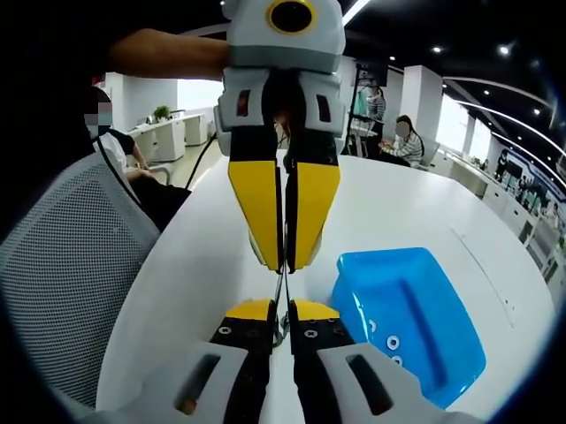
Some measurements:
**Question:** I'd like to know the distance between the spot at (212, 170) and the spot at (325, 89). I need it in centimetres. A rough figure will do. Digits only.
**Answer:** 41

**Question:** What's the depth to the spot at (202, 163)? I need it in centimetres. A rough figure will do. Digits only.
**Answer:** 260

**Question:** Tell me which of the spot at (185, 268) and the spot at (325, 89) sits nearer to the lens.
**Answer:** spot at (325, 89)

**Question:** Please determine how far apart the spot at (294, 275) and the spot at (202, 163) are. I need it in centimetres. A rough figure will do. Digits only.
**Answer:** 284

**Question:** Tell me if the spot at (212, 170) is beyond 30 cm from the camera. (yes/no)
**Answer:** Yes.

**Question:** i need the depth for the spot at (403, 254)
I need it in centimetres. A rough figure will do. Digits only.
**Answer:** 17

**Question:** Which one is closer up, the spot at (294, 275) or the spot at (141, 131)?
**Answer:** spot at (294, 275)

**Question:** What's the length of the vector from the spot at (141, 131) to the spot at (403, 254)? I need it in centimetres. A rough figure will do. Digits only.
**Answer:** 304

